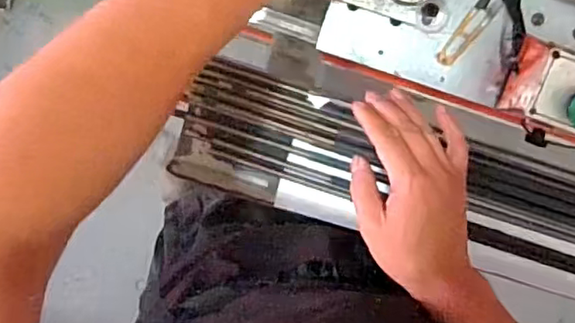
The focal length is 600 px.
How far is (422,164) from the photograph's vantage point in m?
0.467

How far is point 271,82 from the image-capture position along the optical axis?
2.155ft

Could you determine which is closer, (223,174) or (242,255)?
(242,255)

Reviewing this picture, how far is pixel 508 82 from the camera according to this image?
64.6cm

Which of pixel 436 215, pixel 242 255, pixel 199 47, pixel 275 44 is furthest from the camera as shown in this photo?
pixel 275 44

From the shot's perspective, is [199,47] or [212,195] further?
[212,195]

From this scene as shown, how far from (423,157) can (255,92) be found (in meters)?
0.251

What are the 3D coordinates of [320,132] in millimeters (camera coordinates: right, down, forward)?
(37, -33, 669)

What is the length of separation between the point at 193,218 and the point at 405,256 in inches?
11.41

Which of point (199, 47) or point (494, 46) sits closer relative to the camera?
point (199, 47)

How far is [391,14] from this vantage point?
25.16 inches

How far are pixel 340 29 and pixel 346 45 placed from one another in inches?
0.71

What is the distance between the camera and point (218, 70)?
25.93 inches

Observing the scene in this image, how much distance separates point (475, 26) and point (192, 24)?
380mm

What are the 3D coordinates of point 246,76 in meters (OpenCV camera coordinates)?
(-0.044, -0.093, 0.661)

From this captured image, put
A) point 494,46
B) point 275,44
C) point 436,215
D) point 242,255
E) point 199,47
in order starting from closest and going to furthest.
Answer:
point 199,47 < point 436,215 < point 242,255 < point 494,46 < point 275,44

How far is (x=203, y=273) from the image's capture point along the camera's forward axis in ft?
1.824

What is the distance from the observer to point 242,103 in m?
0.671

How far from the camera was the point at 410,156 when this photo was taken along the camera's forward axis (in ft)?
1.531

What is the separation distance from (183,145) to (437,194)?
32.8 cm

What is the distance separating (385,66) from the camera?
65.3 centimetres

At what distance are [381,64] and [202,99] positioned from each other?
201mm

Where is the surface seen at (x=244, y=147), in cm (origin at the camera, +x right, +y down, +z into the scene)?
(-4.8, -1.6, 69.0)
